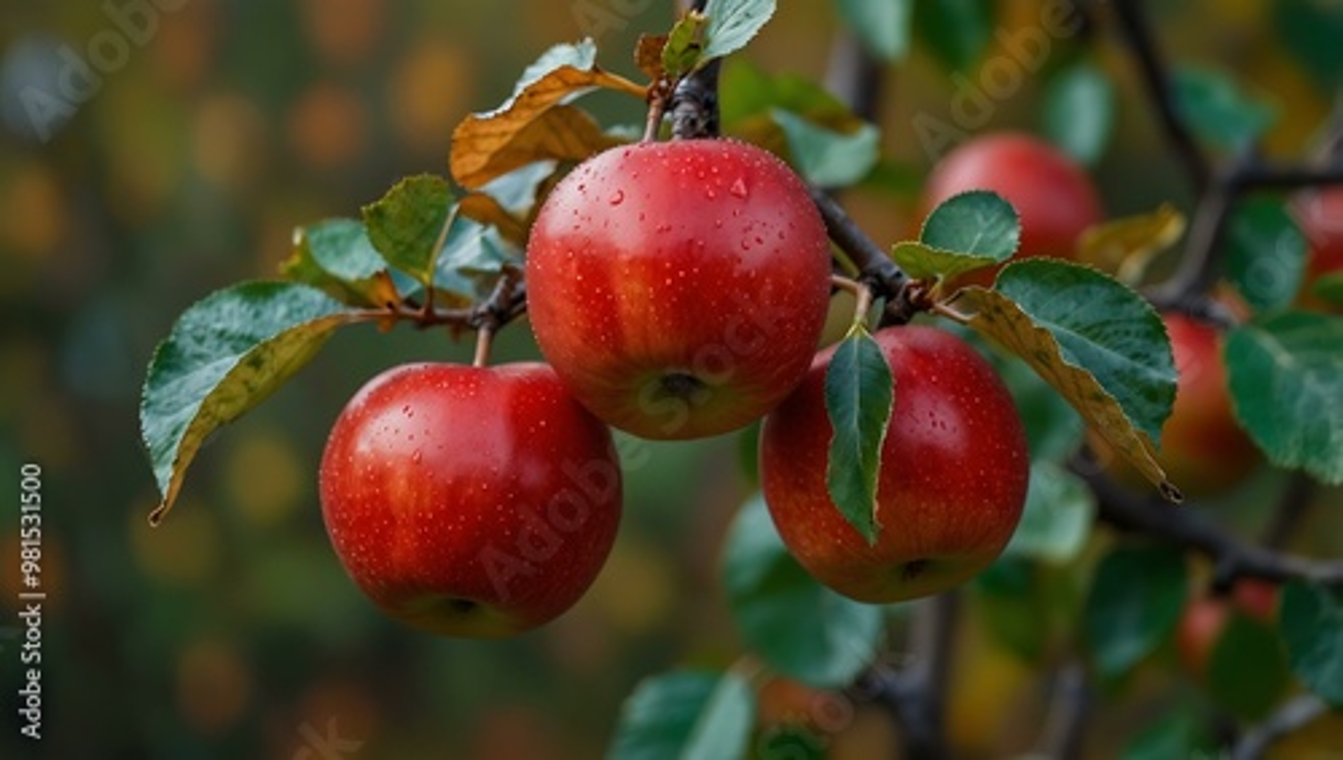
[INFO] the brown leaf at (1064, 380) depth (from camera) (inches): 25.0
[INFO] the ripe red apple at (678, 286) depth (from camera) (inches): 24.1
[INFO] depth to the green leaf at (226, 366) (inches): 26.9
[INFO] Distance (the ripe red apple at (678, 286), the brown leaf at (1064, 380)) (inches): 3.9
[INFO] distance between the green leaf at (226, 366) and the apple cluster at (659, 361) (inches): 5.1
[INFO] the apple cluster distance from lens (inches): 24.5
